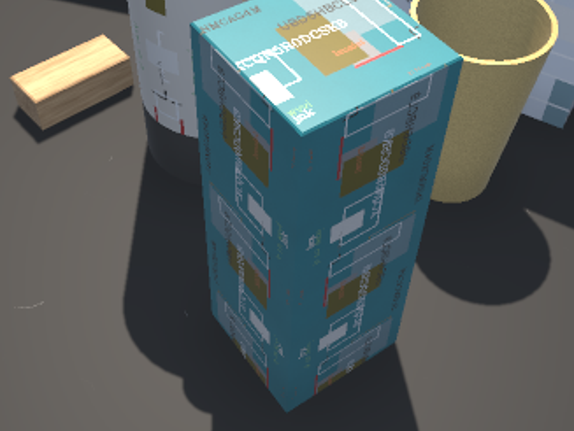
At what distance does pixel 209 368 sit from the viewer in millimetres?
404

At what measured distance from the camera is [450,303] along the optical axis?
1.415 feet

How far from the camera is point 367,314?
369 millimetres

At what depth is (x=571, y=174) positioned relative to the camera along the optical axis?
49.3 centimetres

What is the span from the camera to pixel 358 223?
0.306 m

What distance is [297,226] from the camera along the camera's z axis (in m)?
0.280

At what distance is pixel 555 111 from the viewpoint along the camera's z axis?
51.1 centimetres

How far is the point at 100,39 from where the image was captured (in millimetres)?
524

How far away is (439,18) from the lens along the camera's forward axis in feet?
1.439
